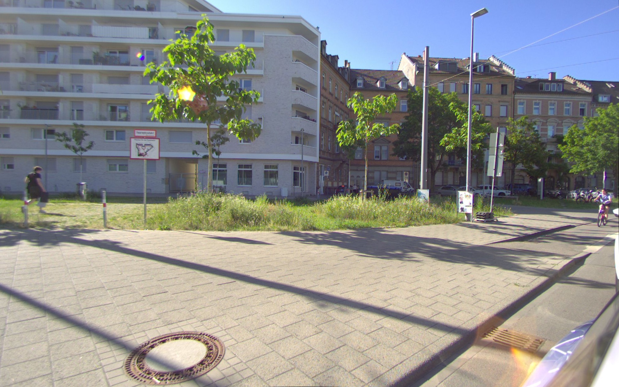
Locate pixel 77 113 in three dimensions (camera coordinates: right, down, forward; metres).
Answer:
(-23.37, -7.49, 32.77)

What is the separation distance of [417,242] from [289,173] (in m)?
27.2

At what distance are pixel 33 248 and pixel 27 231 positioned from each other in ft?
7.40

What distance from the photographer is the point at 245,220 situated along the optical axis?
9868 millimetres

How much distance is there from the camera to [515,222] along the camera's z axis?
13212 mm

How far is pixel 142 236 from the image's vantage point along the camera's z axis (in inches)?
284

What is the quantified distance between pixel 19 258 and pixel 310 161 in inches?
1314

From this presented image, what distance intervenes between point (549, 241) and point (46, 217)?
15.9 meters

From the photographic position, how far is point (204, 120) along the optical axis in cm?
968

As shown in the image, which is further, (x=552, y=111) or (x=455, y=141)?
(x=552, y=111)

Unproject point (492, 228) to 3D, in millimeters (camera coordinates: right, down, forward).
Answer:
(6486, 1292, 11089)

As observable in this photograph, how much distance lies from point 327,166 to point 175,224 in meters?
32.5

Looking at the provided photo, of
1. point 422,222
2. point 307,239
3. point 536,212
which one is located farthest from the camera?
point 536,212

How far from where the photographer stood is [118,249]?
6.04 meters

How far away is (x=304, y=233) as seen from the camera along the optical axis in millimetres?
8389

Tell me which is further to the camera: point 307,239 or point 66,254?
point 307,239

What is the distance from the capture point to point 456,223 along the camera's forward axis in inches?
470

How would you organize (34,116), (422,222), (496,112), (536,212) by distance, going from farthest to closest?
(496,112)
(34,116)
(536,212)
(422,222)

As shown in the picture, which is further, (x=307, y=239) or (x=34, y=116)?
(x=34, y=116)

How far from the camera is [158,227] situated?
8620 mm

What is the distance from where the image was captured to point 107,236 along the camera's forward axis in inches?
280

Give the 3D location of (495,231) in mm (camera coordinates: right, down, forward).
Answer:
(6253, 1315, 10514)

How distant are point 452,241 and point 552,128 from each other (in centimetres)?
5681
